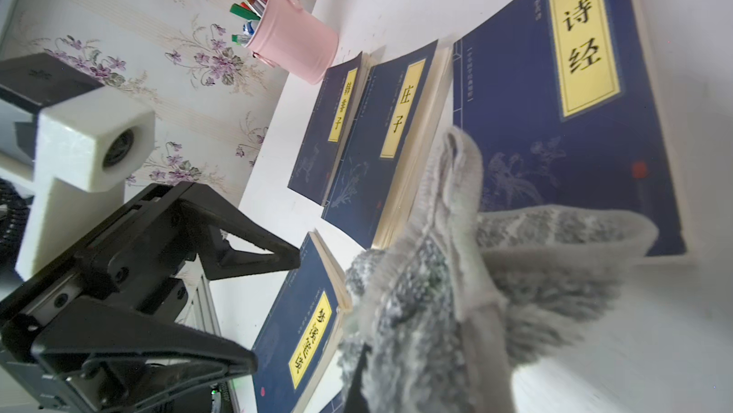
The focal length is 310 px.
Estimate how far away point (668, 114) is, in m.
0.157
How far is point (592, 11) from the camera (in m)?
0.180
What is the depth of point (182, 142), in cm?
62.5
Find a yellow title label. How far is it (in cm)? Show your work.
Pixel: (304, 350)
Edge pixels: (292, 378), (328, 301)
Apparent size = √((328 - 292)² + (378 - 301)²) = 85 px
True size ≈ 9.2 cm
Depth = focal length · true size / apparent size = 310 · 9.2 / 85 = 33.6 cm
